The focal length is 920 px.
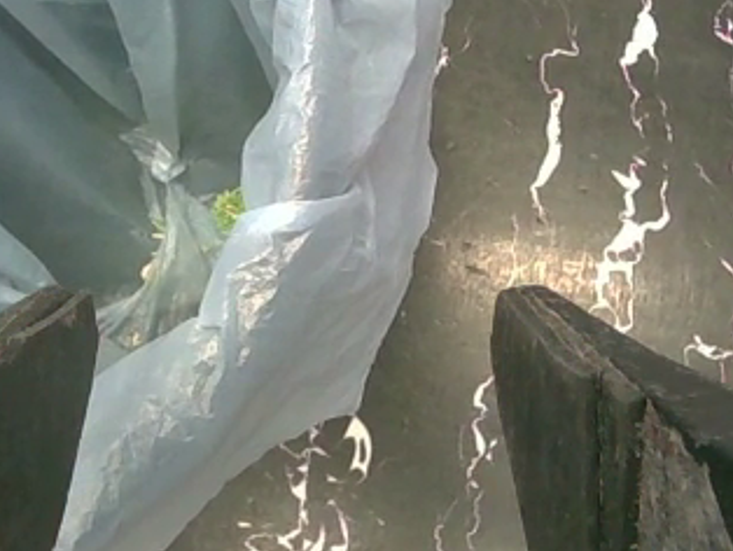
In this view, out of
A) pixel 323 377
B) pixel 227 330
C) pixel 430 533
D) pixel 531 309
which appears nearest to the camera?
pixel 531 309

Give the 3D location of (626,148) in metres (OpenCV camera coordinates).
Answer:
(0.122, -0.060, 0.434)

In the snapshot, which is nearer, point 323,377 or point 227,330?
point 227,330

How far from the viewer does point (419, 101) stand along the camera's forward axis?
20.8 cm

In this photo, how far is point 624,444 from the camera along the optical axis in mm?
86

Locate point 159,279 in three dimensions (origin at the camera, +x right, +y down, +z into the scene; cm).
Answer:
(-9.8, 0.1, 43.3)

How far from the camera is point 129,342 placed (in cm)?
43.2

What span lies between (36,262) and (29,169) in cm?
3.9

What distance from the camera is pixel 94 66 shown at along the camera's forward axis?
353 mm

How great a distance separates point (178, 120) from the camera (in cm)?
36.8

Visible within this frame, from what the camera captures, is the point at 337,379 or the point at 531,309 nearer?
the point at 531,309

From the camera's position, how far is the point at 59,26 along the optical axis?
12.58 inches

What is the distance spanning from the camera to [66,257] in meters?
0.406

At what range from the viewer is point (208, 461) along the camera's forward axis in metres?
0.171

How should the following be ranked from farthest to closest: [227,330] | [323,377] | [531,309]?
[323,377] → [227,330] → [531,309]

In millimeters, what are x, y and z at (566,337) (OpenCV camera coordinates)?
(25, 8, 118)

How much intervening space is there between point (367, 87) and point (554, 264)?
0.270 m

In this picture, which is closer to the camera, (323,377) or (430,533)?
(323,377)

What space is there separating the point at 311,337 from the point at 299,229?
0.024m

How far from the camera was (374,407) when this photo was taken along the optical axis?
43.7cm

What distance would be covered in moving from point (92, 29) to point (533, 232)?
22.0cm

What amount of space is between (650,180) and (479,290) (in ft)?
0.308

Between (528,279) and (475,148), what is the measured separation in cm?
6.7
